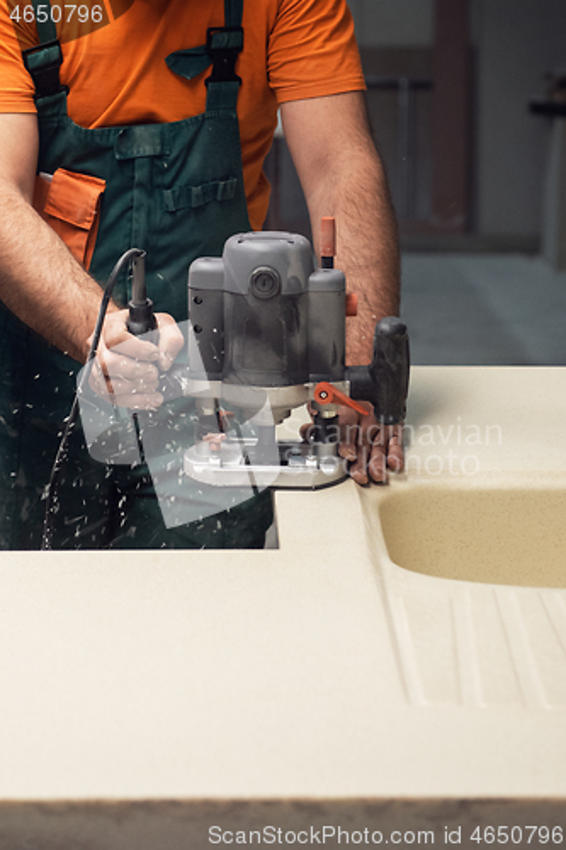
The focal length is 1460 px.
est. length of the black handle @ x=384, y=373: 0.1 meters
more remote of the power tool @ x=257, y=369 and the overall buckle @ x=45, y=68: the overall buckle
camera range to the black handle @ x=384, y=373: 1.3 meters
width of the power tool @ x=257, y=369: 0.3 meters
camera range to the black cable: 1.3 meters
